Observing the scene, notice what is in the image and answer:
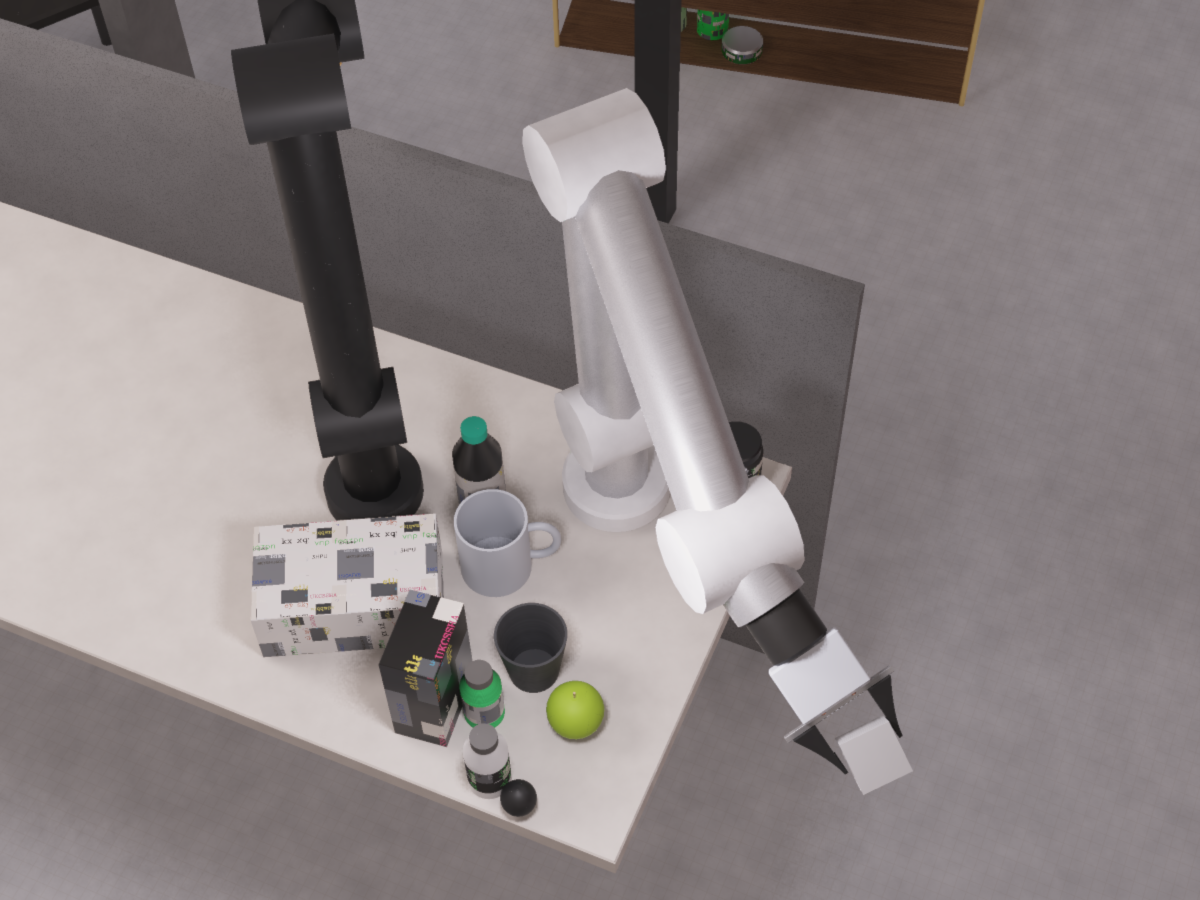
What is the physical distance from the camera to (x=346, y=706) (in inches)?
81.65

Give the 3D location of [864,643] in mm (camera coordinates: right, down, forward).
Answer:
(436, 319, 3059)

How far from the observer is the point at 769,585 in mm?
1732

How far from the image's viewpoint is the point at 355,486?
216.7cm

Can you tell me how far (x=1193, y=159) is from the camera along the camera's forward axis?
12.033ft

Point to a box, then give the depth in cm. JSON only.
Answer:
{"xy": [339, 581], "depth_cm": 206.7}

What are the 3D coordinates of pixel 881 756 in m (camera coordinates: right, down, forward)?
(0.263, 0.287, 1.734)

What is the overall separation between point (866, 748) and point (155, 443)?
1010 millimetres

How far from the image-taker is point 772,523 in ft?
5.68

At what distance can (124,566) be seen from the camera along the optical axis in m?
2.18

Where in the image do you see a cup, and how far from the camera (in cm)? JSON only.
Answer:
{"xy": [531, 645], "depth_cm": 210.2}

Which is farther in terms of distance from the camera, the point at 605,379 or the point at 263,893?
the point at 263,893

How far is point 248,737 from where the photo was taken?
117.30 inches

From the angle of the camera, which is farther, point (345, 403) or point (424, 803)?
point (424, 803)

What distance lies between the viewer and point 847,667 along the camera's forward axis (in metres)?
1.75

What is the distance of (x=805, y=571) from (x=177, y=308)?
101.3 cm

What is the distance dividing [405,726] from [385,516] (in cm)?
27.2

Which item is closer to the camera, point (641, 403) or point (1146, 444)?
point (641, 403)

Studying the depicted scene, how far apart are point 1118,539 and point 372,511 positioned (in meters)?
1.52
